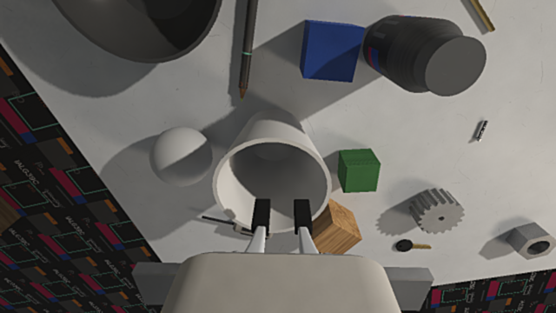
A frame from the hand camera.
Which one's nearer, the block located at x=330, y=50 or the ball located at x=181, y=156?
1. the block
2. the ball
1

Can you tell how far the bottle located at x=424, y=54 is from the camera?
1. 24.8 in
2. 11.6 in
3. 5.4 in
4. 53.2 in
3

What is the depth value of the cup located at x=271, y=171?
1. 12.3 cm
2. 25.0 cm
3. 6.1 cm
2

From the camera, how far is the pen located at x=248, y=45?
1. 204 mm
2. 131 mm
1

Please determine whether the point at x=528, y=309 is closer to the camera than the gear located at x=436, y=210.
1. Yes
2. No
2

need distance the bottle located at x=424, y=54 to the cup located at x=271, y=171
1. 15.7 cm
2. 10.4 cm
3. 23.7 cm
1

